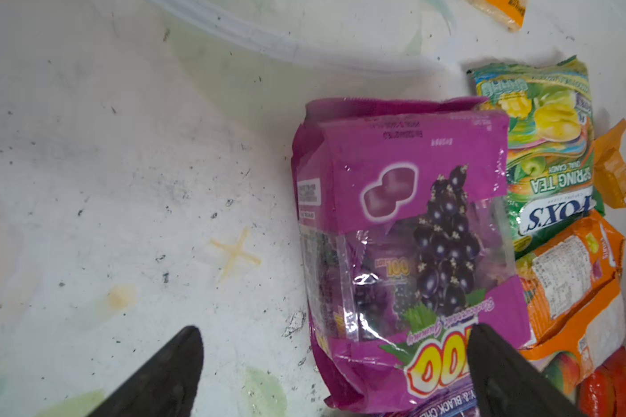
If the camera faces along -z, as in OpenGL, which would have the smaller z coordinate, the green packet at <542, 96> or the magenta snack packet at <400, 171>?
the green packet

If a detector's box for the yellow-orange packet at <572, 265> landed squarely on the magenta snack packet at <400, 171>, is the box displaced to the right or left of where it belongs?
left

In Hebrew reading order, which of the yellow-orange packet at <572, 265> or the magenta snack packet at <400, 171> would be read first?
the yellow-orange packet

If a curtain were drawn across the photo starting from the right edge, would the green packet at <542, 96> be hidden before the centre is?
yes

Suppose the gripper grabbed at its current spot and missed the green packet at <542, 96>; from the camera's view, was the green packet at <542, 96> to the right or left of the miss?
right

